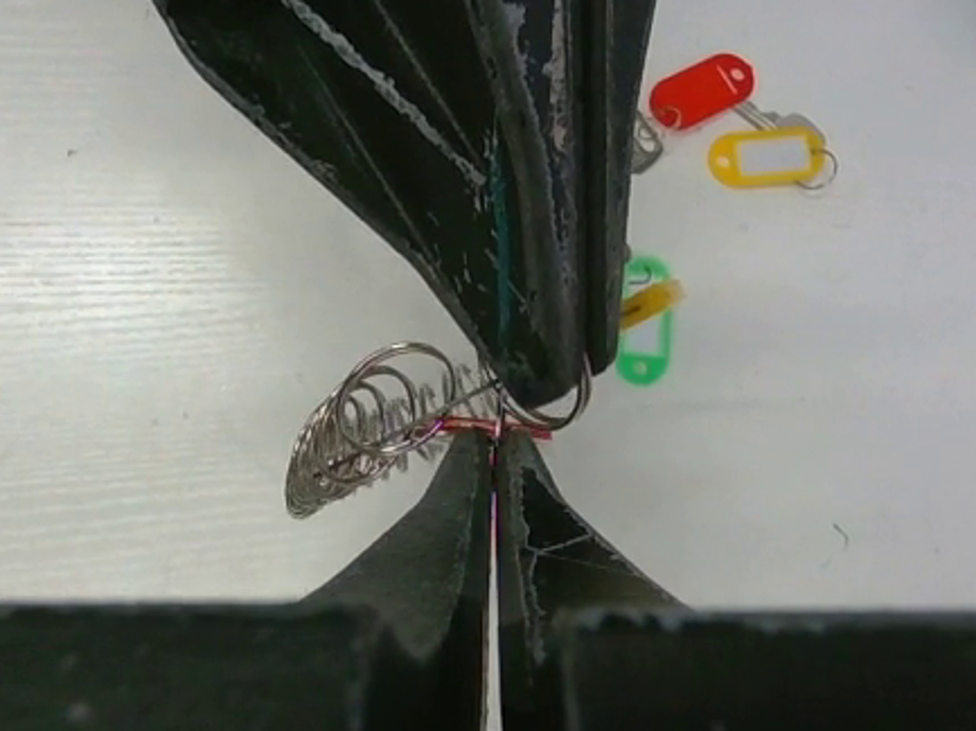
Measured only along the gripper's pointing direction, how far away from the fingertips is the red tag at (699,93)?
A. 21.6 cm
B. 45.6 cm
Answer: A
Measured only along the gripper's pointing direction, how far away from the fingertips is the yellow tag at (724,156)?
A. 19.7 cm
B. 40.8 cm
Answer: A
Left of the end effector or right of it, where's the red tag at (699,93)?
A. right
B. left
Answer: A
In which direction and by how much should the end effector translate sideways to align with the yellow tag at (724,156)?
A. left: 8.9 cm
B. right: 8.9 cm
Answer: B
